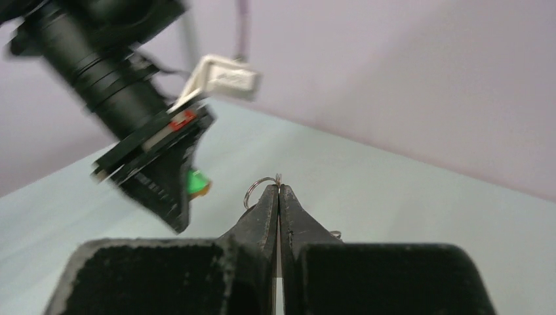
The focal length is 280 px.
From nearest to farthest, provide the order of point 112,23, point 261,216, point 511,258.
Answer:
point 261,216
point 112,23
point 511,258

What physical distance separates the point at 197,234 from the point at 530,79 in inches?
25.10

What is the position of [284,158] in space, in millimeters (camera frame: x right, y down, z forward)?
(9, -1, 681)

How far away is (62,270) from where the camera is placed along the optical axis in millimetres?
447

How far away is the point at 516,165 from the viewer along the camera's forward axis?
554 mm

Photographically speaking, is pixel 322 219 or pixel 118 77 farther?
pixel 322 219

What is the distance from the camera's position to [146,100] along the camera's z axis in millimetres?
230

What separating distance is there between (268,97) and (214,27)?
25.4 cm

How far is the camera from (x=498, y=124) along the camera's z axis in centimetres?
53.7

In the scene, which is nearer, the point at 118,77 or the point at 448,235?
the point at 118,77

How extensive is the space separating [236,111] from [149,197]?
25.79 inches

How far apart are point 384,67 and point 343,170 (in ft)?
0.791

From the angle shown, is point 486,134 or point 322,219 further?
point 486,134

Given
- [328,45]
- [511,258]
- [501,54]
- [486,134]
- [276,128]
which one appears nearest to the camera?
[511,258]

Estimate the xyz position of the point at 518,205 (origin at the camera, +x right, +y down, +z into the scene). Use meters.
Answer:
(0.459, 0.089, 0.536)

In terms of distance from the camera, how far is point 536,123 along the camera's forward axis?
0.504 meters

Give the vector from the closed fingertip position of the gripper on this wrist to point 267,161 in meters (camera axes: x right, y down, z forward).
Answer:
(-0.030, -0.010, 0.520)

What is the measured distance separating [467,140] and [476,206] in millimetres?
138

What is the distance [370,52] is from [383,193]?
0.996 feet

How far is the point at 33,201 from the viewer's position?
57.4 centimetres

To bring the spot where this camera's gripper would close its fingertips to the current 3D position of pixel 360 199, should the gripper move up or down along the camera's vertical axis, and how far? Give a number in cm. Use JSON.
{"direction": "down", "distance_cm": 6.5}

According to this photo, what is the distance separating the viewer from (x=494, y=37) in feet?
1.570

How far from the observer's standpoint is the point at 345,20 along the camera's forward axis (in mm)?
602

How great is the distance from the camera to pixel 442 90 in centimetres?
56.4

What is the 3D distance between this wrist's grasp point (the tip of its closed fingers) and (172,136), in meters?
0.121

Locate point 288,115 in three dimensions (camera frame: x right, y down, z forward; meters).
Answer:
(0.025, -0.125, 0.822)

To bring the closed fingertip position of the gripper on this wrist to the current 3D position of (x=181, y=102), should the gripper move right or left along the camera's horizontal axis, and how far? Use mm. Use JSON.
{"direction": "left", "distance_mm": 77}
